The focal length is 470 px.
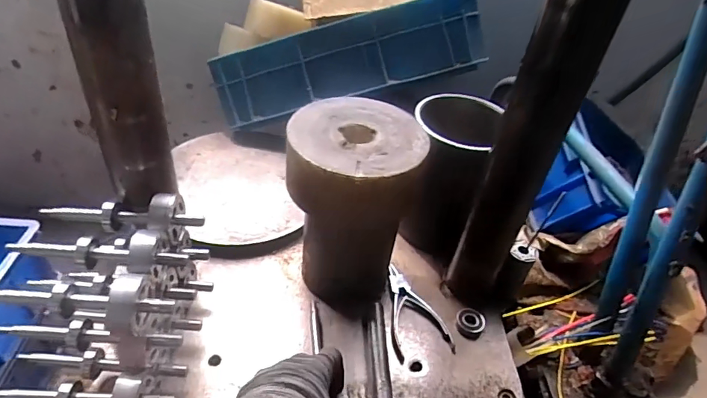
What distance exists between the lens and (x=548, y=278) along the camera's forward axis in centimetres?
75.1

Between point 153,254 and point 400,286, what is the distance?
309mm

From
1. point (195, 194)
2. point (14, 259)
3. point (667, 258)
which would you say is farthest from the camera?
point (14, 259)

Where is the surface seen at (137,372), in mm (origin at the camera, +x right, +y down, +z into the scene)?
(-193, 155, 422)

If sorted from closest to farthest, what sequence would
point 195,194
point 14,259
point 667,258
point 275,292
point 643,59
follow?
1. point 667,258
2. point 275,292
3. point 195,194
4. point 14,259
5. point 643,59

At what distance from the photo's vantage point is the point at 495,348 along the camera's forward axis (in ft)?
1.832

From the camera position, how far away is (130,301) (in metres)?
0.386

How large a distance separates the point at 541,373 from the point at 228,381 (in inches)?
16.48

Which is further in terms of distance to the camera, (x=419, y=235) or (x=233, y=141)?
(x=233, y=141)

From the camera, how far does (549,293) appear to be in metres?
0.767

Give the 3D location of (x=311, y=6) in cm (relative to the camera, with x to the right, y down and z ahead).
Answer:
(-6.6, -30.0, 73.6)

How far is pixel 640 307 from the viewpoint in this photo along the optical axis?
0.552 m

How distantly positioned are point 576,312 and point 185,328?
58.0 cm

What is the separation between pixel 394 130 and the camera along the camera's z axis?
0.502 meters

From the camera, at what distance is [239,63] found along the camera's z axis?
74.6 cm

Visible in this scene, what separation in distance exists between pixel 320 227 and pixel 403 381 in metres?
0.194

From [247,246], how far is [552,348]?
444 millimetres

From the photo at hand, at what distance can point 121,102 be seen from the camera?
41.9cm

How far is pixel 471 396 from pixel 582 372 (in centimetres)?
22.9

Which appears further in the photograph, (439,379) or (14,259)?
(14,259)

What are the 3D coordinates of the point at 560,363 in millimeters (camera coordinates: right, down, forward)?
(292, 231, 663)

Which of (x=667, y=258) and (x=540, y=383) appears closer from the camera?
(x=667, y=258)

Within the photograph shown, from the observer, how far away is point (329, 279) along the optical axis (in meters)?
0.575
